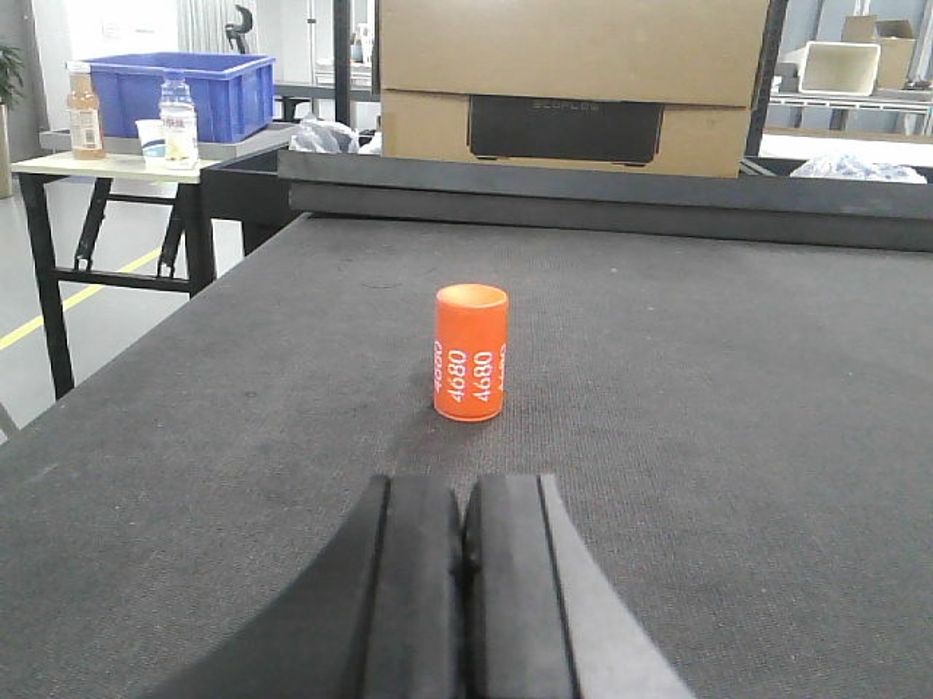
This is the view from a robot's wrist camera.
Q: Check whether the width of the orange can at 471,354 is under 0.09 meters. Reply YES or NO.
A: YES
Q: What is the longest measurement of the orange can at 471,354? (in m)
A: around 0.09 meters
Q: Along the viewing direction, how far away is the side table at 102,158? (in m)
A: around 1.53 meters
